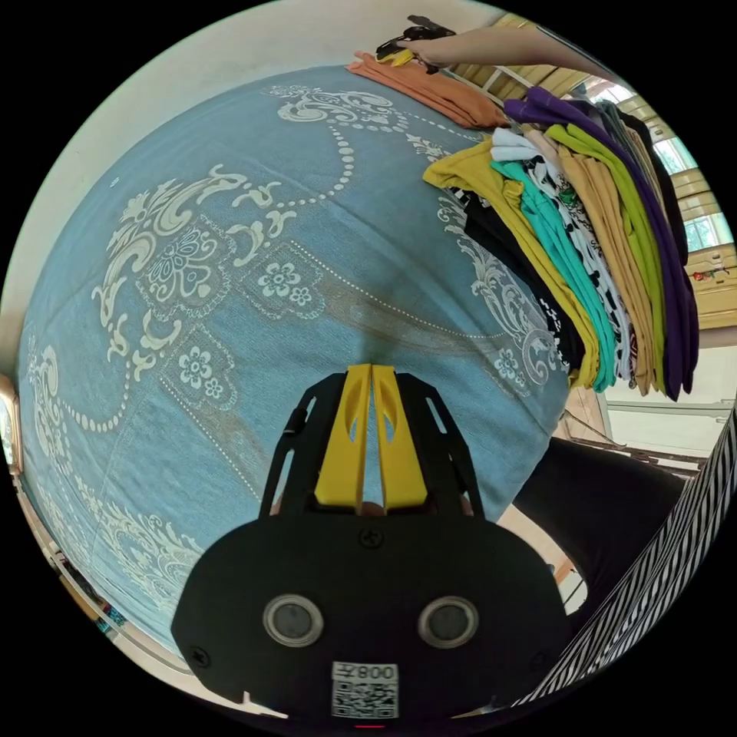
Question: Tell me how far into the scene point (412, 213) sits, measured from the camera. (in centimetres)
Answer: About 21.8 cm.

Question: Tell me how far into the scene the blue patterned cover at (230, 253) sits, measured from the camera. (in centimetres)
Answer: About 16.1 cm.

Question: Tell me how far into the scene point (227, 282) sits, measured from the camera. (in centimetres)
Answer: About 15.9 cm.

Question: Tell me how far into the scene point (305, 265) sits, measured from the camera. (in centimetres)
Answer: About 17.9 cm.

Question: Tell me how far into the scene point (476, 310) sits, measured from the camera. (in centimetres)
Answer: About 22.3 cm.

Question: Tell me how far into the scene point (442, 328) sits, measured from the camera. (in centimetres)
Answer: About 20.7 cm.

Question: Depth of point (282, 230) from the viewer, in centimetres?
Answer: About 17.6 cm.

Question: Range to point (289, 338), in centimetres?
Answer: About 16.8 cm.

